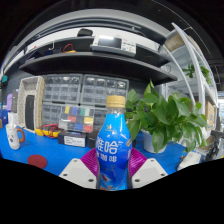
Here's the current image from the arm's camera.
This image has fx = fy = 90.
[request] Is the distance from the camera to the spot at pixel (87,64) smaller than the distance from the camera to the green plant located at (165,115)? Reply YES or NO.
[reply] NO
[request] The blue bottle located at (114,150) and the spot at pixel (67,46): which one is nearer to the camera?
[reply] blue bottle located at (114,150)
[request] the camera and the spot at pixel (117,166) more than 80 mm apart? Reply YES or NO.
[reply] YES
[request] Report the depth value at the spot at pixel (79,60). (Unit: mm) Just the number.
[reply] 391
